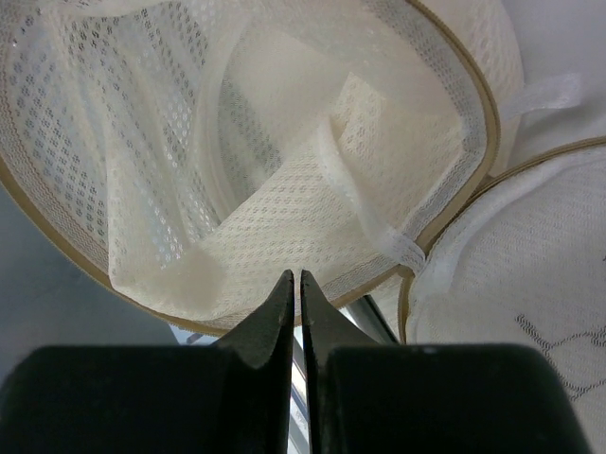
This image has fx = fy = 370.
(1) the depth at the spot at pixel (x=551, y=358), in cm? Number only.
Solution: 14.8
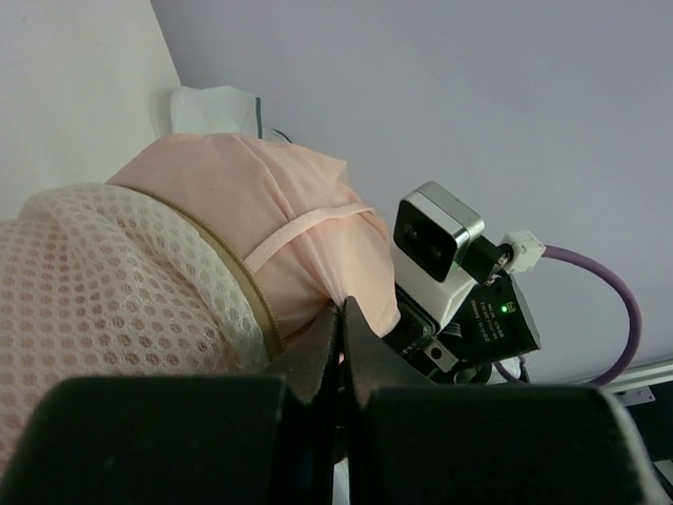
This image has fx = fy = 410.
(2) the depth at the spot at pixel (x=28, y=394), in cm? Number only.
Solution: 10.7
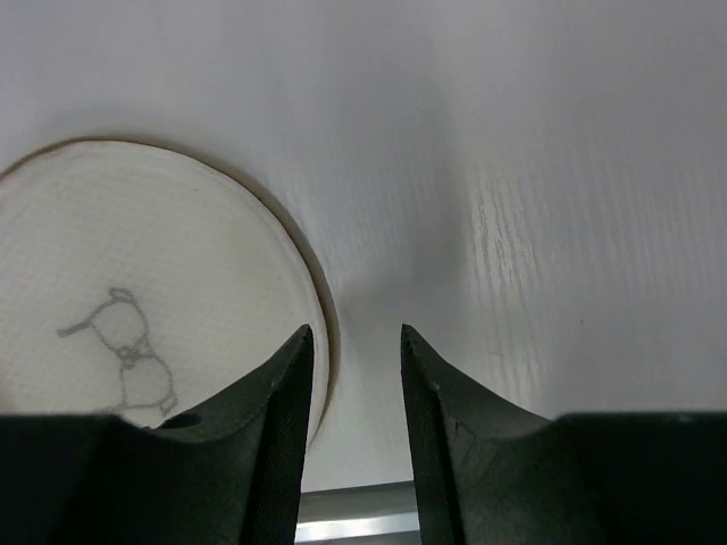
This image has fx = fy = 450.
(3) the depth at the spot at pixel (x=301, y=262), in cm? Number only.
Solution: 16.9
